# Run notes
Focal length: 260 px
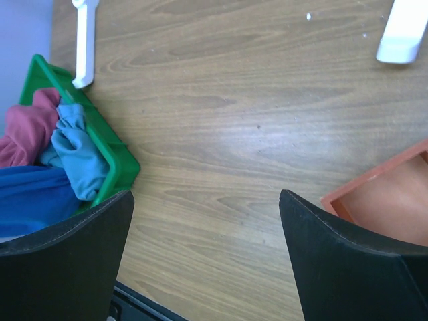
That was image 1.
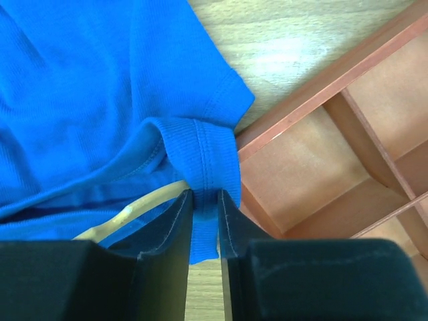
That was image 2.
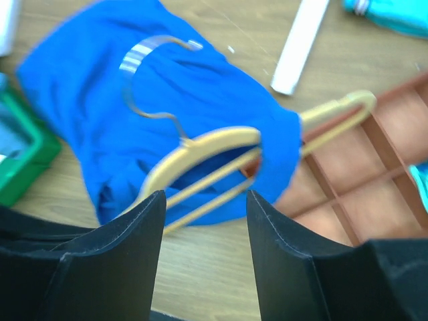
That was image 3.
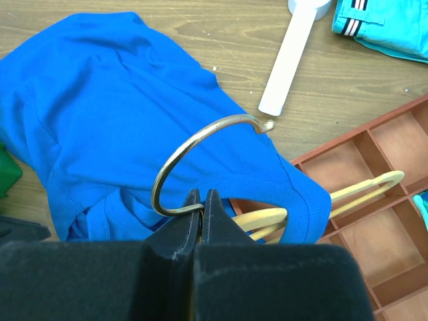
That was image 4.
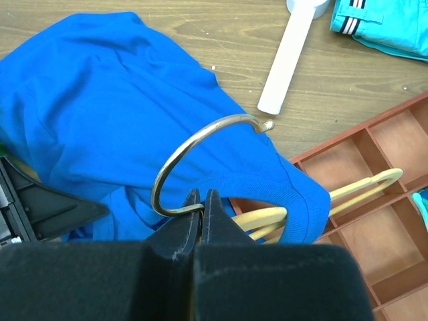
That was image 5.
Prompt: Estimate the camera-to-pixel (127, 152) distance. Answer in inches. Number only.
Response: 13.6

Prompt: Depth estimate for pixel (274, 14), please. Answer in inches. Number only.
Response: 15.1

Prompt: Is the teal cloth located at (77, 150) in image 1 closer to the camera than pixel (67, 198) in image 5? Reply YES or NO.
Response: NO

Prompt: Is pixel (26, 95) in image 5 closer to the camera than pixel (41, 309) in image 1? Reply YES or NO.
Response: NO

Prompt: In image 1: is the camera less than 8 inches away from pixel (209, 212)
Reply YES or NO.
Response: NO

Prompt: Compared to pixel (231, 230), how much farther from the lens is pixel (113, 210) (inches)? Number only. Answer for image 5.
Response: 9.5

